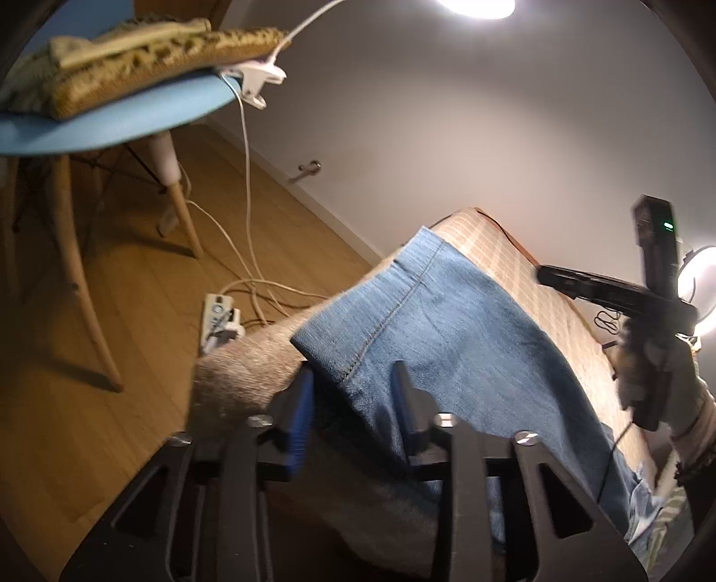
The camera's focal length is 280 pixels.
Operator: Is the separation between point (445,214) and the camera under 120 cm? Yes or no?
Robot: Yes.
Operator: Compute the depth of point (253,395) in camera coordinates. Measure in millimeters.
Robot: 126 mm or so.
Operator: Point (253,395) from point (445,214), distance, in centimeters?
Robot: Best guess: 64.4 cm.
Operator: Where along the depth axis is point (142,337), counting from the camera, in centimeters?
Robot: Roughly 38.6 cm from the viewpoint.
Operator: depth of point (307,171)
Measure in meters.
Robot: Depth: 0.804 m.
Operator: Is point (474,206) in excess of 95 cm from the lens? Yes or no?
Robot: No.
